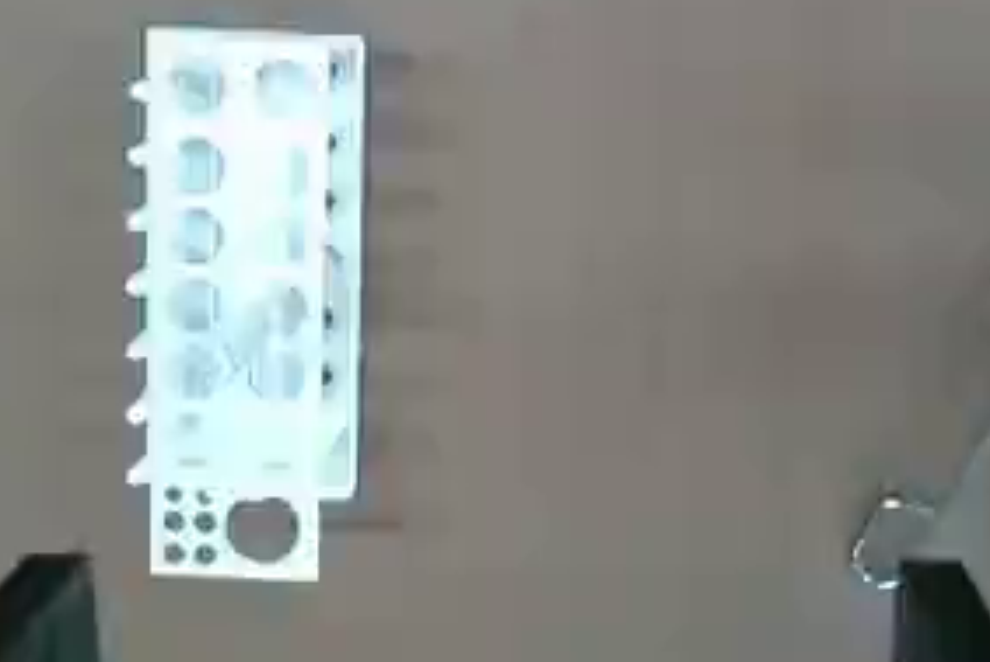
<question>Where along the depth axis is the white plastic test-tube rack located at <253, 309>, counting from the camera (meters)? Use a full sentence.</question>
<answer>The white plastic test-tube rack located at <253, 309> has a depth from the camera of 0.545 m.</answer>
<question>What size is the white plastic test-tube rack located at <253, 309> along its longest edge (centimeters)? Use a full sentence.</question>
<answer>Measured end to end, the white plastic test-tube rack located at <253, 309> is approximately 22.2 cm.</answer>
